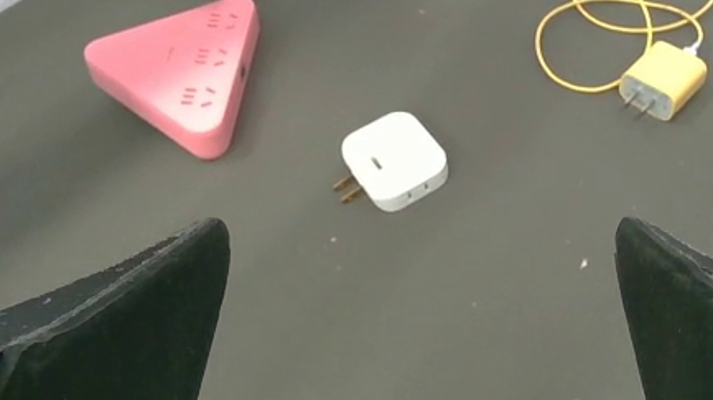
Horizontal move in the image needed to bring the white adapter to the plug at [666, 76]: right.
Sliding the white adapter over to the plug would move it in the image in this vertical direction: up.
